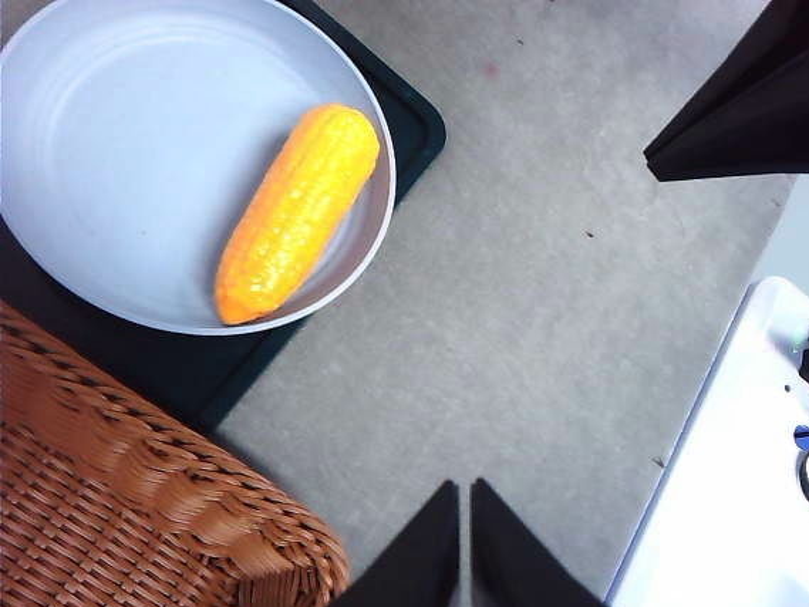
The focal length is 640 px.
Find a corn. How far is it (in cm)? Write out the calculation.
Position in the image: (310, 185)
Edge pixels: (227, 323), (356, 111)
Size in pixels = √((356 - 227)² + (323 - 111)²) = 248 px
Physical size ≈ 13.7 cm
Distance = focal length × physical size / size in pixels = 640 × 13.7 / 248 = 35.4 cm
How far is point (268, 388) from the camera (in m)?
0.356
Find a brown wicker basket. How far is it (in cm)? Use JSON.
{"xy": [157, 562], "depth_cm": 30.9}
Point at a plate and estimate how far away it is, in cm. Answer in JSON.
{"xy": [149, 110], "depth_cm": 36.3}
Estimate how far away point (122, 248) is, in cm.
33.8
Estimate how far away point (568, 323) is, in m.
0.437
